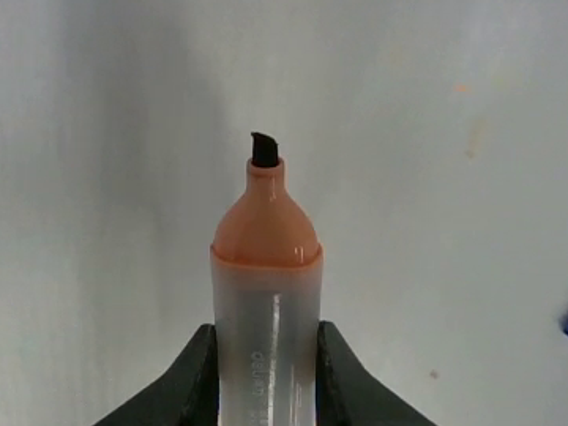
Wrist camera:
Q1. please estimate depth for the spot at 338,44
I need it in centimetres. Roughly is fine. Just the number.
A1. 16

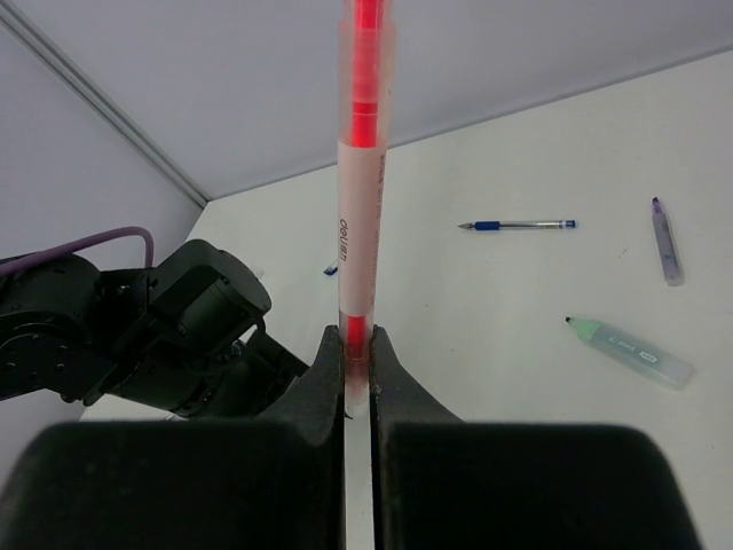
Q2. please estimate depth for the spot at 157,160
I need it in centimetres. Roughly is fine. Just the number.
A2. 96

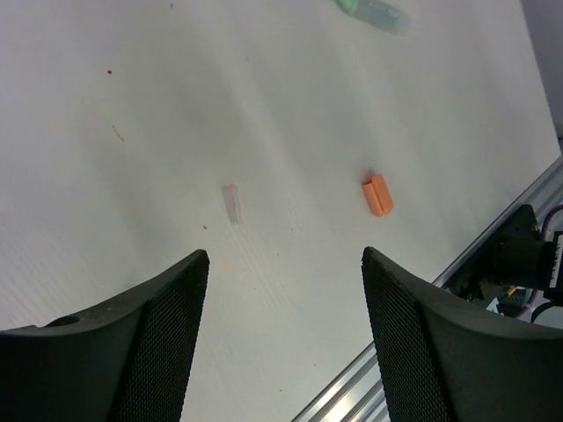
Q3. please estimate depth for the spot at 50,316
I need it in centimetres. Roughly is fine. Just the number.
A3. 24

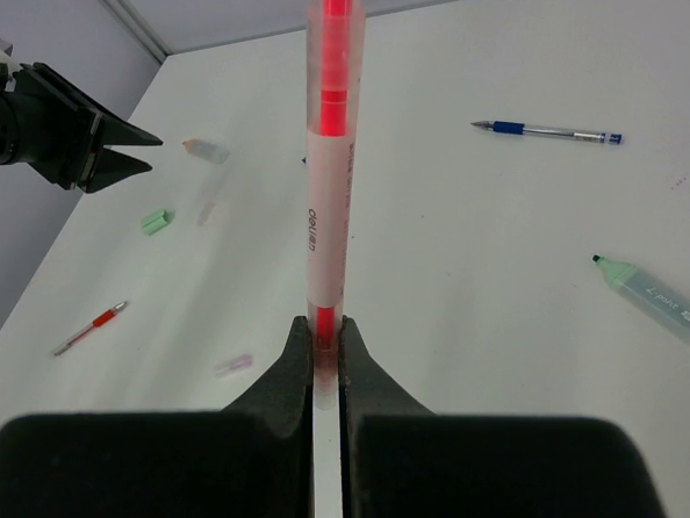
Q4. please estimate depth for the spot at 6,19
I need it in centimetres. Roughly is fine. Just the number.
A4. 68

